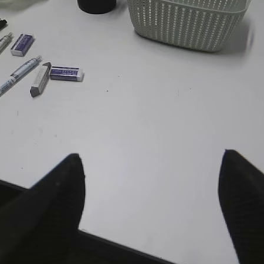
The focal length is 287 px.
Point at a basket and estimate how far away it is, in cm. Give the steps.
Location: (185, 20)
Opposite edges: (130, 18), (243, 18)
Apparent span = 243 - 130 = 113 px
Actual span ≈ 19.0 cm
Depth = focal length · actual span / apparent span = 287 · 19.0 / 113 = 48.3 cm
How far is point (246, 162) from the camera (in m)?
0.108
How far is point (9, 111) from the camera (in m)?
0.411
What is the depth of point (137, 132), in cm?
40.1
